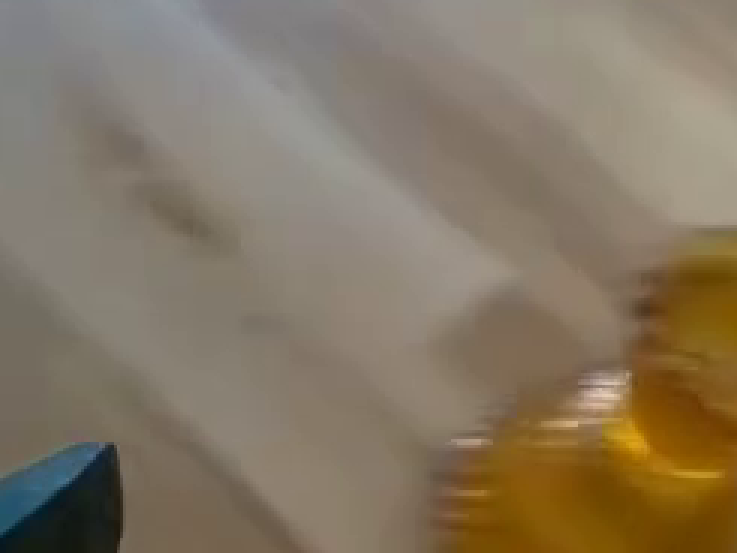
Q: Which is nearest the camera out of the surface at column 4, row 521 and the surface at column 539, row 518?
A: The surface at column 4, row 521
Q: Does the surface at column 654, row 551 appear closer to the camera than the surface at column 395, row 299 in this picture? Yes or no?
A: Yes
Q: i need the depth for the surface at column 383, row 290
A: 9.9 inches
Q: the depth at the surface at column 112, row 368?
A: 9.2 inches
